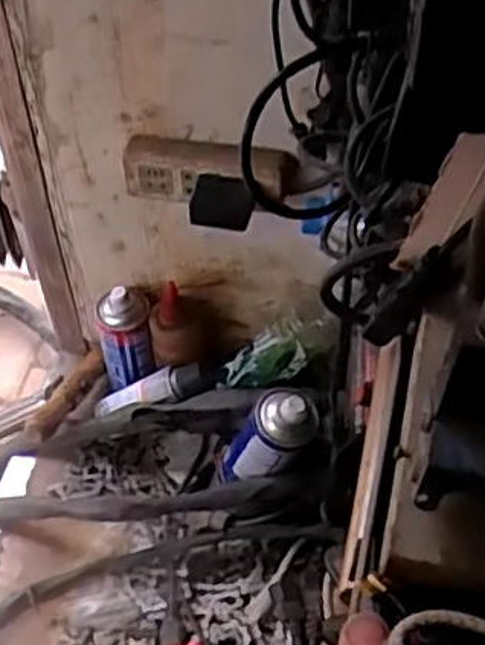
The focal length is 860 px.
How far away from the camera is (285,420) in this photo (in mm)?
809

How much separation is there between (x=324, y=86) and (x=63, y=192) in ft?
1.095

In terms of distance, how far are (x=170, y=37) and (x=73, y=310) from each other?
1.414ft

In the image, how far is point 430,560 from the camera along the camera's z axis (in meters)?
0.354

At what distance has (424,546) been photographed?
1.170 ft

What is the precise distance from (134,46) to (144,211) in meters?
0.186

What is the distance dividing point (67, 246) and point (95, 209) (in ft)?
0.259

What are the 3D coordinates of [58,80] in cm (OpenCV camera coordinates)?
(-16.7, -21.8, 79.4)

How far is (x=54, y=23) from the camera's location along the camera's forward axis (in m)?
0.765

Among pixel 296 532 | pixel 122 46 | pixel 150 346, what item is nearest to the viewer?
pixel 122 46

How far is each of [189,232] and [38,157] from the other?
0.564ft

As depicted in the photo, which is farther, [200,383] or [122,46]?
[200,383]

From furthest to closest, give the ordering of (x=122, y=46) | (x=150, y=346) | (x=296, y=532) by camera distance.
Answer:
(x=150, y=346) → (x=296, y=532) → (x=122, y=46)

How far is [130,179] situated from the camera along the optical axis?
2.736ft

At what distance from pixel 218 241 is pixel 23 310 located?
2.338 ft

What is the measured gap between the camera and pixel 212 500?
868 millimetres

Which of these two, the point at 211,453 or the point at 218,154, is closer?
the point at 218,154

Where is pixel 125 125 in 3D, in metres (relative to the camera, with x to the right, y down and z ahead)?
(-0.111, -0.183, 0.824)

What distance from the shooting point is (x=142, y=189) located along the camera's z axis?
844 mm

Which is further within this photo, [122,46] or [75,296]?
[75,296]

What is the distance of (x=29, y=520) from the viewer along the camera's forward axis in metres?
0.963

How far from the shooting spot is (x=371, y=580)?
0.369 meters

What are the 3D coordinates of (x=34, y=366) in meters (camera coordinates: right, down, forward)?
(-0.367, 0.077, 1.486)
